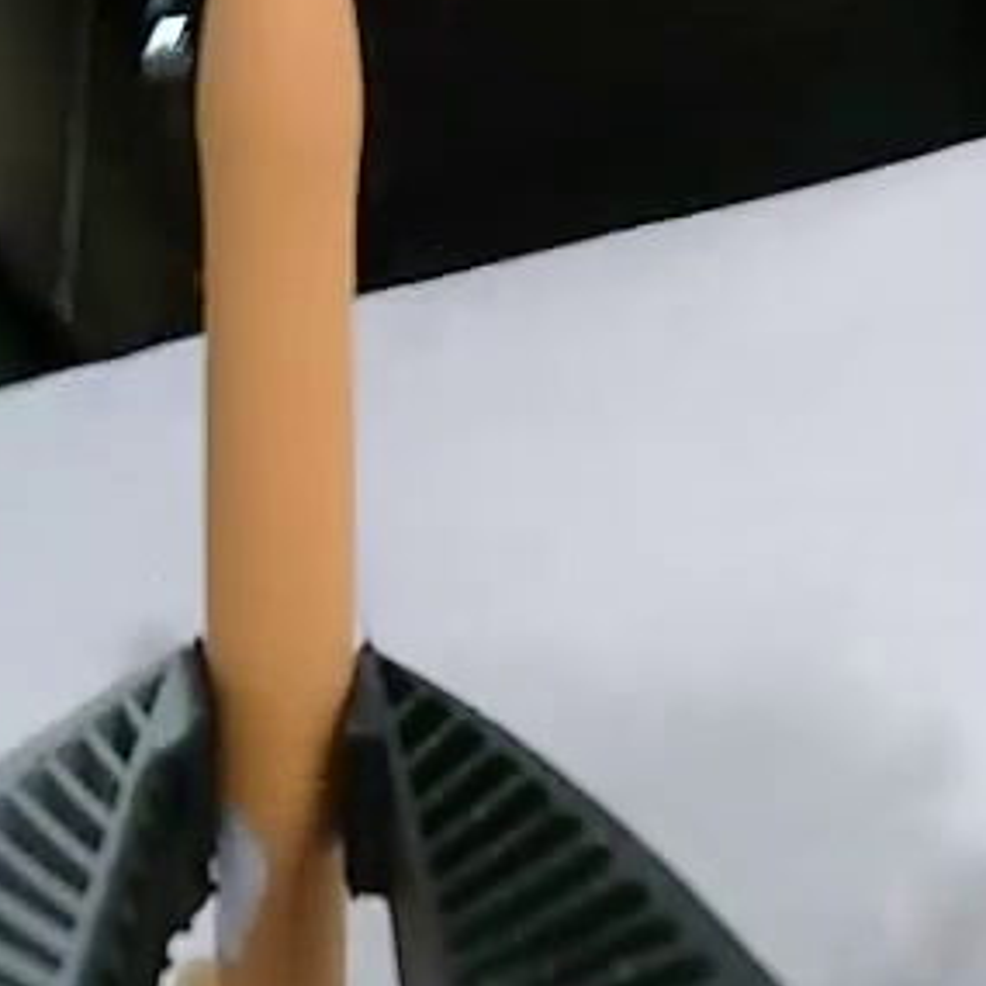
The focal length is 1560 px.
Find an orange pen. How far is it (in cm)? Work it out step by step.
Location: (281, 240)
Endpoints: (206, 533), (354, 536)
Size in the image = sqrt((354 - 206)**2 + (536 - 533)**2) = 148 px
True size ~ 1.2 cm
Depth = focal length * true size / size in the image = 1560 * 1.2 / 148 = 12.6 cm
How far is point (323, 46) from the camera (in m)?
0.12
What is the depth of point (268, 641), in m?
0.13
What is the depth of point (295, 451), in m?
0.13
